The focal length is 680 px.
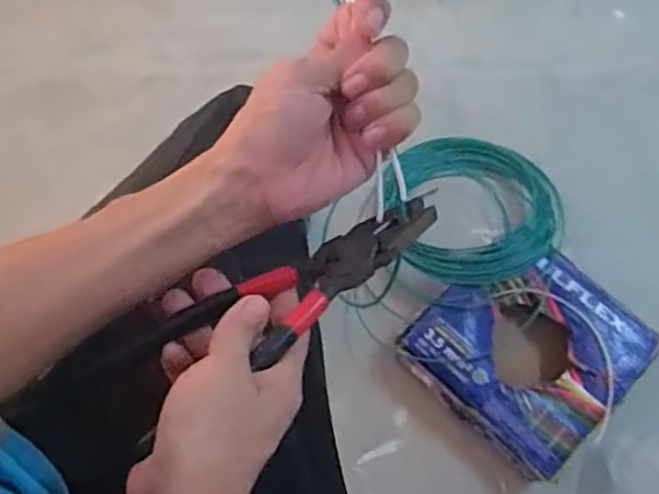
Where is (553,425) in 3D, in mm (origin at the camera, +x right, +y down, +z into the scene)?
(306, 244, 949)

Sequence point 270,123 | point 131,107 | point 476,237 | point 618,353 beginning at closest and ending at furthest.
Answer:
point 270,123
point 618,353
point 476,237
point 131,107

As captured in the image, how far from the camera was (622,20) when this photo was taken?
50.95 inches

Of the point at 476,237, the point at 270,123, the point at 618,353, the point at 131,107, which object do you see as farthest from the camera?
the point at 131,107

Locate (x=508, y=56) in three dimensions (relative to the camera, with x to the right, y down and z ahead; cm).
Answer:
(32.7, -34.9, 126.8)

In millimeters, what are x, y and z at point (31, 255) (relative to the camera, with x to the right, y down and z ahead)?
(-162, 4, 358)

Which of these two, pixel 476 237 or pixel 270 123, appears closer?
pixel 270 123

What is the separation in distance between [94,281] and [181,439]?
0.342ft

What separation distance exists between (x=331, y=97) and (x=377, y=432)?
72.5cm

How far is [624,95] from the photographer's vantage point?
1.24 meters

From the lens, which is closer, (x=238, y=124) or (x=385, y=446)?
(x=238, y=124)

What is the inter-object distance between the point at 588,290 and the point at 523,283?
9.7 cm

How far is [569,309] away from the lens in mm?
1020

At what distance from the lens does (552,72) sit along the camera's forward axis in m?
1.26

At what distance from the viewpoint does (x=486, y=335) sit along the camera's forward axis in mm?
1002

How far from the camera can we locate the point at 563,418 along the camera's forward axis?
0.95 metres

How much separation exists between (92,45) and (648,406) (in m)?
1.15

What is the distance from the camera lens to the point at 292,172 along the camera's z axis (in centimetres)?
37.6

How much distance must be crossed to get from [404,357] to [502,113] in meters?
0.51

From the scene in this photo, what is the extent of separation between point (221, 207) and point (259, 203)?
0.85 inches

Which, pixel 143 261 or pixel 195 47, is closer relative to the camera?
pixel 143 261

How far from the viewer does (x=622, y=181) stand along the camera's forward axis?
1.20 m

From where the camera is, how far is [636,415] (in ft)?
3.50
